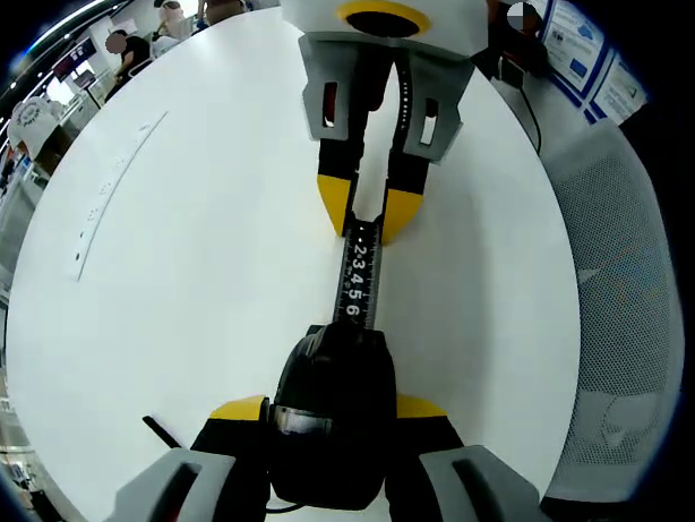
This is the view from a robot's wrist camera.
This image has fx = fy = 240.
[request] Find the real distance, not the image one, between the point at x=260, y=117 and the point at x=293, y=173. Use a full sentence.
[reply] The point at x=260, y=117 and the point at x=293, y=173 are 0.115m apart.
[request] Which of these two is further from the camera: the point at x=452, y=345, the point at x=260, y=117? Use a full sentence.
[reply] Seen from the camera, of the point at x=452, y=345 and the point at x=260, y=117 the further one is the point at x=260, y=117.
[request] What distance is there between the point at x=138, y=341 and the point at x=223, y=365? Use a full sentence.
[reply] The vector from the point at x=138, y=341 to the point at x=223, y=365 has a length of 0.096m.
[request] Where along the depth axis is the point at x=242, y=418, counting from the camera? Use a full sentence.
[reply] The distance between the lens and the point at x=242, y=418 is 0.071m.
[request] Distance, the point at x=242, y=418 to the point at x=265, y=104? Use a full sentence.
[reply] From the point at x=242, y=418 to the point at x=265, y=104 it is 0.321m.
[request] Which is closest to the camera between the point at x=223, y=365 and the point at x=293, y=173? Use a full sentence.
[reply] Checking the point at x=223, y=365 against the point at x=293, y=173, the one with less depth is the point at x=223, y=365.
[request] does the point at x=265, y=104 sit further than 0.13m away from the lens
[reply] yes
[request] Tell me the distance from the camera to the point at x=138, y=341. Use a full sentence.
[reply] The point at x=138, y=341 appears at a camera distance of 0.141m.
